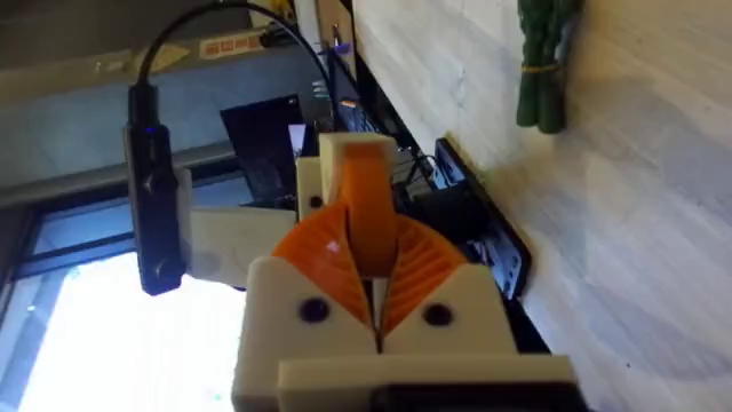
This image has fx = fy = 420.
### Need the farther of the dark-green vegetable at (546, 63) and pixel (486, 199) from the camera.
pixel (486, 199)

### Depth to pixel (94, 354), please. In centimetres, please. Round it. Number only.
267

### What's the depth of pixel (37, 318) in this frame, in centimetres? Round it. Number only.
277

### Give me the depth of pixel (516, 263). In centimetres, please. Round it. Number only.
39

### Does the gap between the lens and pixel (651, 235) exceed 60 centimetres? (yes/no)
no

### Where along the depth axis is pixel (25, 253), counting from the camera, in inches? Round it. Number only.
117

